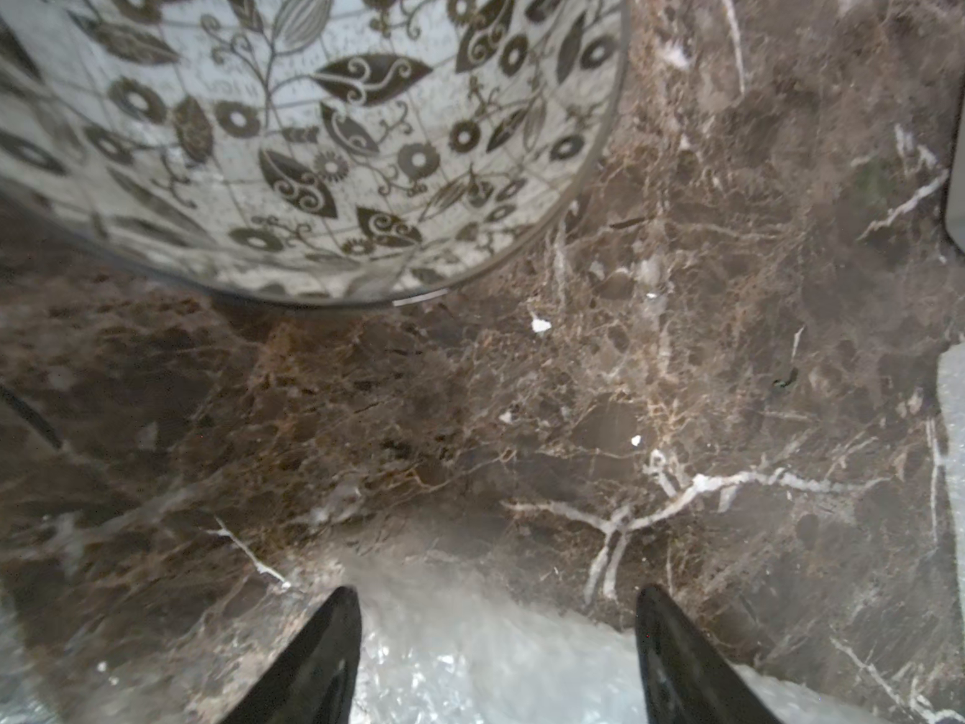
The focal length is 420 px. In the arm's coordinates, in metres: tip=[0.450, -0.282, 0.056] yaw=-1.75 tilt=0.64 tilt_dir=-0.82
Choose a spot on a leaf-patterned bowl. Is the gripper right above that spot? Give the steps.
Leaf-patterned bowl: at (291, 141)
Where the gripper would land: (446, 552)
Gap right in the image ≈ -0.043 m
Gap up in the image ≈ 0.104 m
Image right, in the arm's axes = (cos(yaw), sin(yaw)) = (cos(-1.75), sin(-1.75)) = (-0.178, -0.984)
Image up, in the arm's axes = (-sin(yaw), cos(yaw)) = (0.984, -0.178)
Move = gap right × image right + gap up × image up = -0.043 × (-0.178, -0.984) + 0.104 × (0.984, -0.178) = (0.110, 0.024) m
Goal = tip + move = (0.450, -0.282) + (0.110, 0.024) = (0.560, -0.258) m
Distance to move = √(0.110² + 0.024²) = 0.113 m
Lined up (within 0.02 m)? 0.113 ≥ 0.02, so no
